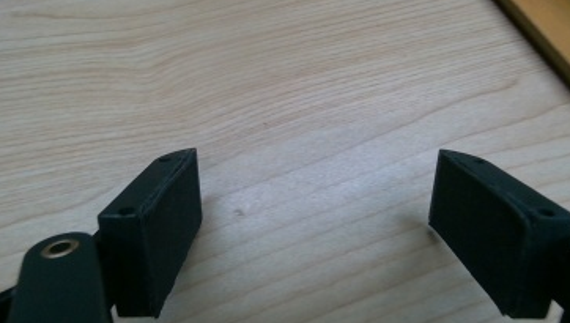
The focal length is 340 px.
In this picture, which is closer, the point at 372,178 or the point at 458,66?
the point at 372,178

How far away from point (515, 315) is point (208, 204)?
3.20 inches

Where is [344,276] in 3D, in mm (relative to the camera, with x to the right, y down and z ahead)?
(17, 33, 98)

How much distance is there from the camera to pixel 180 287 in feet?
0.312

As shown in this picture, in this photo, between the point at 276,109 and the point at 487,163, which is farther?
the point at 276,109

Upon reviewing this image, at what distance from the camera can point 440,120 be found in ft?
0.413

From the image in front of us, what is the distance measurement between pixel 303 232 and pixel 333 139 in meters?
0.035

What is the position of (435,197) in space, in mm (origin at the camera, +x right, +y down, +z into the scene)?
(40, 10, 91)

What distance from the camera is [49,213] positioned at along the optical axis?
103mm

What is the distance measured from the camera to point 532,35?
0.146 metres

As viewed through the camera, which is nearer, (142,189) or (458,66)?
(142,189)

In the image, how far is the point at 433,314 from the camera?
0.310 ft

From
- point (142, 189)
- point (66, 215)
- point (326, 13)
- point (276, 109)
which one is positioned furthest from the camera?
point (326, 13)

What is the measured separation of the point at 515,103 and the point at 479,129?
0.88 inches

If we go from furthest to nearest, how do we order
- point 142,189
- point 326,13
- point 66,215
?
1. point 326,13
2. point 66,215
3. point 142,189

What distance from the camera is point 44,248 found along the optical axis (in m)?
0.061

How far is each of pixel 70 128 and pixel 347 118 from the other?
0.321 ft

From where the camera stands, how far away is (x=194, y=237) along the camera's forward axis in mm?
96

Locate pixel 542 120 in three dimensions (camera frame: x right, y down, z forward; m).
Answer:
(0.097, -0.015, 0.128)

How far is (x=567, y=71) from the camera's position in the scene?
13.5 cm

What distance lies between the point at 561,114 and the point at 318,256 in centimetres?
10.9

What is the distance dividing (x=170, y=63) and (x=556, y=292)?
0.133 metres

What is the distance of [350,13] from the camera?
0.152 meters
